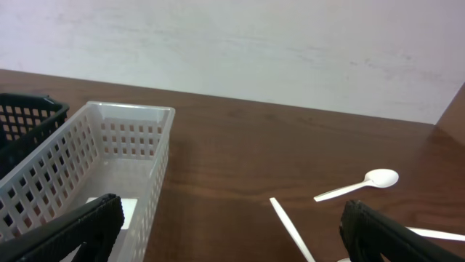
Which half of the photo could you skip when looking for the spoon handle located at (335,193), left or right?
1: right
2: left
2: left
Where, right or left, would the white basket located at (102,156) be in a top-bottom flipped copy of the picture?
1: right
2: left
2: left
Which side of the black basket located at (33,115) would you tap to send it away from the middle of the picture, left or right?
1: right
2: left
1: right
